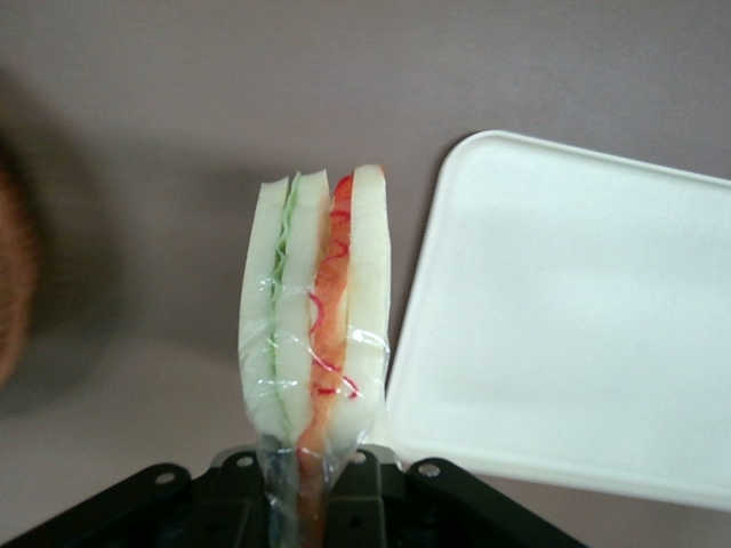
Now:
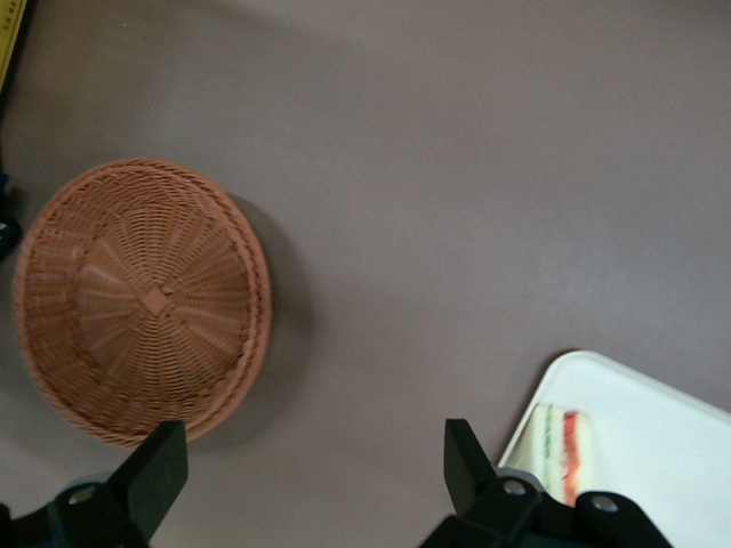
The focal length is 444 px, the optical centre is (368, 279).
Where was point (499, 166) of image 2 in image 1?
out of view
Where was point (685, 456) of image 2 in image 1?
[624, 236]
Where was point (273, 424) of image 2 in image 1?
[108, 347]
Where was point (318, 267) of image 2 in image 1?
[70, 107]
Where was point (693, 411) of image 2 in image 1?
[631, 177]
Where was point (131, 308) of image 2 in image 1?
out of view
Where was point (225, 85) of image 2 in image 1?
out of view
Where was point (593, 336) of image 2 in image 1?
[494, 108]
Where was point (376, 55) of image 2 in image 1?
out of view
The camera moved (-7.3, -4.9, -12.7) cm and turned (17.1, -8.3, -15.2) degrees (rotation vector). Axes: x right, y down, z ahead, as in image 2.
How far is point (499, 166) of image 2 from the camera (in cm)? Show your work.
Same point in image 1: out of view, so can't triangulate
Estimated depth: about 43.1 cm
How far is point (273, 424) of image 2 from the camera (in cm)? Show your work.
Same point in image 1: (108, 347)
Lens distortion: small
Corrected for the turn = (108, 347) rotated by (-17.1, 8.3, 15.2) degrees = (148, 416)
Shift in x = 148 - 273 = -125 px
Pixels from centre = 148 - 368 = -220 px
Depth = (focal length * move right - pixels from centre * move ahead) / shift = (444 * (-7.3) - (-220) * (-12.7)) / (-125) = (-3241.2 - 2794) / (-125) = -6035.2 / (-125) = 48.3 cm
